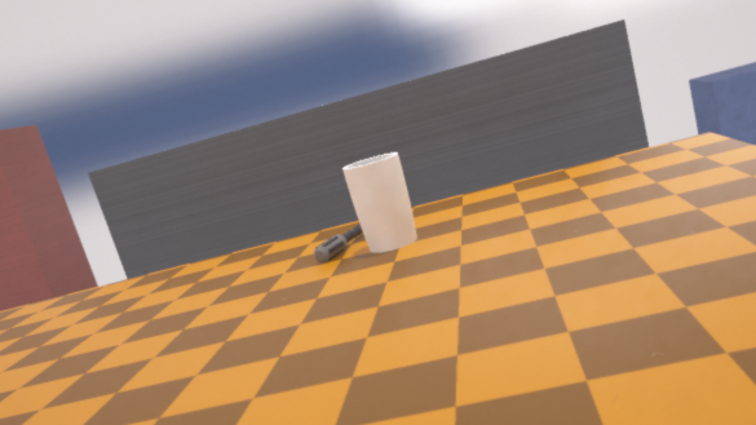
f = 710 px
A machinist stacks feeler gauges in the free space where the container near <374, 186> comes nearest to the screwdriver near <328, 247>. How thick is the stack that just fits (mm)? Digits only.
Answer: 27
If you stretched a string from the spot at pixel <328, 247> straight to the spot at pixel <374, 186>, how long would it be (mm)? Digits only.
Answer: 76
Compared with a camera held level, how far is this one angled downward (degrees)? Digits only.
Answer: 9
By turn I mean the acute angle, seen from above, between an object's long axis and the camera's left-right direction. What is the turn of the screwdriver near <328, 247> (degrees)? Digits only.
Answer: 65
